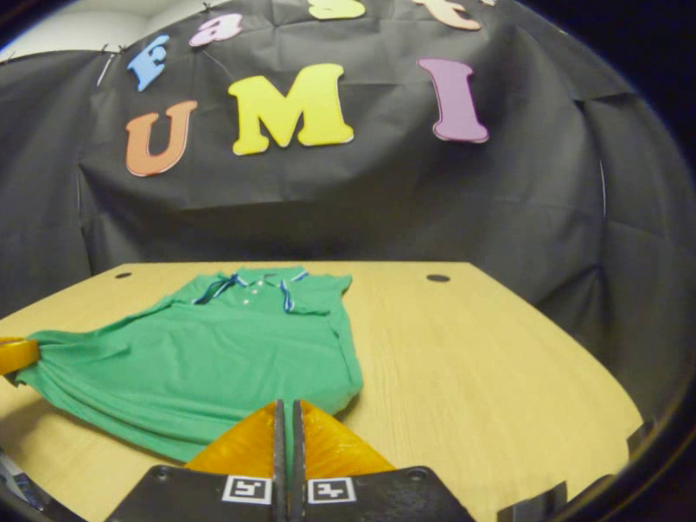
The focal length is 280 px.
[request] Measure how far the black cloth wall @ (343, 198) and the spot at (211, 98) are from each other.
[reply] Just about 23.0 inches.
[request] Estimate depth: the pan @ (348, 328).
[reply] I don't see a pan.
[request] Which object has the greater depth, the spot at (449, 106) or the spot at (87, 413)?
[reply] The spot at (449, 106) is further.
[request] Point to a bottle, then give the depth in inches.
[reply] The camera can't see the bottle from here.
